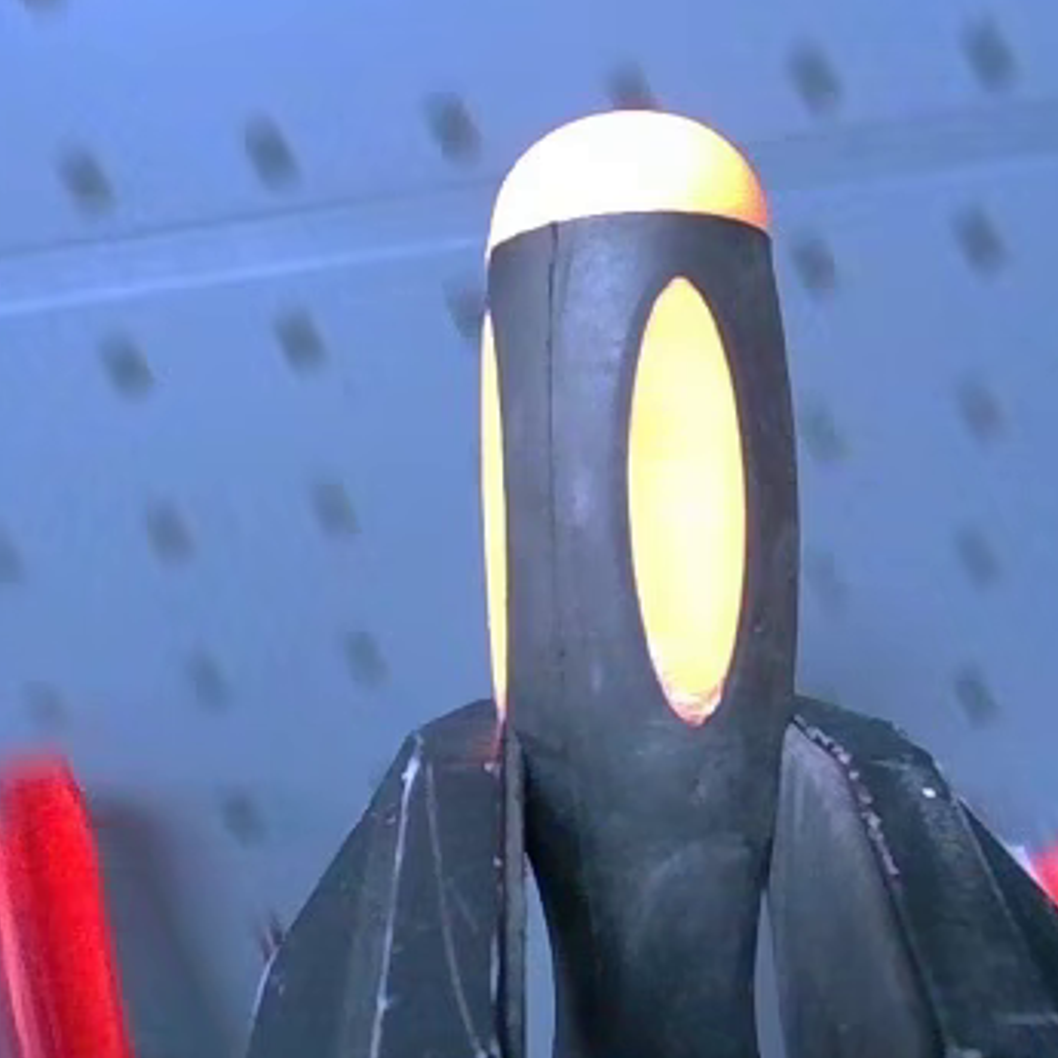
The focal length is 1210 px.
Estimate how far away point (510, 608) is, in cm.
9.5
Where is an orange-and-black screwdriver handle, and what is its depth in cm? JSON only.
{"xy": [639, 400], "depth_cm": 8.9}
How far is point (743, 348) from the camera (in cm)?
9.2
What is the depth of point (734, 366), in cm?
9.1
